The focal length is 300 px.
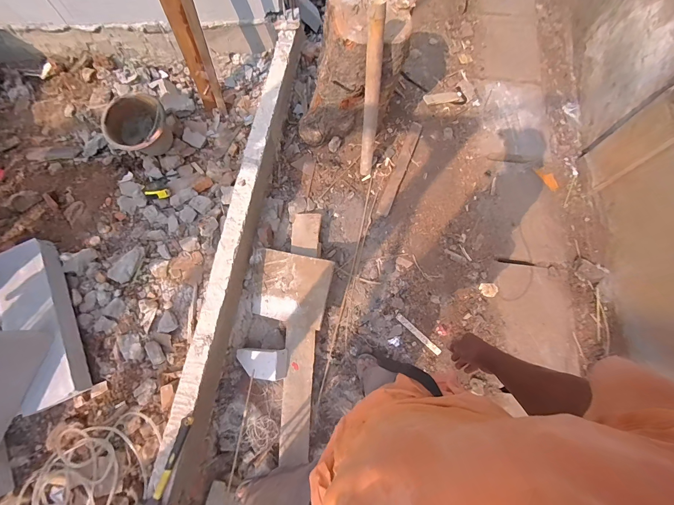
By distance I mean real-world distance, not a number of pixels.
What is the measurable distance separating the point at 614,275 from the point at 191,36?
2.107 m

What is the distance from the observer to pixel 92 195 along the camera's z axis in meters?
1.238

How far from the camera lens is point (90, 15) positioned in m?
1.362

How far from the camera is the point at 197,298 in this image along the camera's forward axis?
1195 millimetres

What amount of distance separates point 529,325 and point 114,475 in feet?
5.683

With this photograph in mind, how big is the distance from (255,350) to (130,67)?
151.0cm

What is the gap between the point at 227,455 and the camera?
3.943 ft

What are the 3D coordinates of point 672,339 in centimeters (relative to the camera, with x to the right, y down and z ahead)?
(127.4, 33.0, 114.8)

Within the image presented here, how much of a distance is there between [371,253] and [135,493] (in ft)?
4.039

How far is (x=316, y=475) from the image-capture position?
47.4 centimetres

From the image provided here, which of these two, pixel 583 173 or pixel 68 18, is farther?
pixel 583 173

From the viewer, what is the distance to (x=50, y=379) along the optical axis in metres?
1.035

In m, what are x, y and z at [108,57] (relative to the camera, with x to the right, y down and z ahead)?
(-1.113, -0.951, 1.472)

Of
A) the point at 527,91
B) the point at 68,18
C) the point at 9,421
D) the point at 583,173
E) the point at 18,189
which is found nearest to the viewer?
the point at 9,421

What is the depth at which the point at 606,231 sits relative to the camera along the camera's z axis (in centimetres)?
147.8

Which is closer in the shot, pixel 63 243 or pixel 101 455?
pixel 101 455

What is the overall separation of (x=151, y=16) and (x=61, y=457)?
71.12 inches

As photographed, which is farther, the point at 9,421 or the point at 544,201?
the point at 544,201

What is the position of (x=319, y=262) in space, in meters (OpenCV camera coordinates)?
(-0.071, 0.038, 1.207)

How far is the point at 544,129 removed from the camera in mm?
1736

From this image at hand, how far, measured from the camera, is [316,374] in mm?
1253

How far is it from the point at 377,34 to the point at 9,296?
5.085ft

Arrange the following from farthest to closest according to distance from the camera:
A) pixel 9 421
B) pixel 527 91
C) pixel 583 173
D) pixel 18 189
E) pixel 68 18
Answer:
pixel 527 91, pixel 583 173, pixel 68 18, pixel 18 189, pixel 9 421
